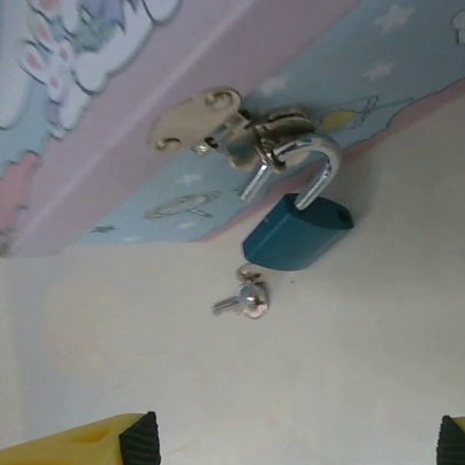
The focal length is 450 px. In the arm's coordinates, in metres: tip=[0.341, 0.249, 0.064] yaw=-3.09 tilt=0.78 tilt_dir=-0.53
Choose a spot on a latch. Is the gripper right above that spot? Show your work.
Latch: at (203, 121)
Where the gripper would land: (405, 382)
Error right in the image: about -0.014 m
Error up in the image: about 0.064 m
Image right, in the arm's axes = (cos(yaw), sin(yaw)) = (cos(-3.09), sin(-3.09)) = (-0.999, -0.052)
Image up, in the arm's axes = (-sin(yaw), cos(yaw)) = (0.052, -0.999)
Move = error right * image right + error up * image up = -0.014 * (-0.999, -0.052) + 0.064 * (0.052, -0.999) = (0.017, -0.063) m
New position = tip + move = (0.341, 0.249) + (0.017, -0.063) = (0.358, 0.186) m
Length of the move = sqrt(0.017^2 + (-0.063)^2) = 0.065 m
Lined up (within 0.02 m)? 0.065 >= 0.02, so no
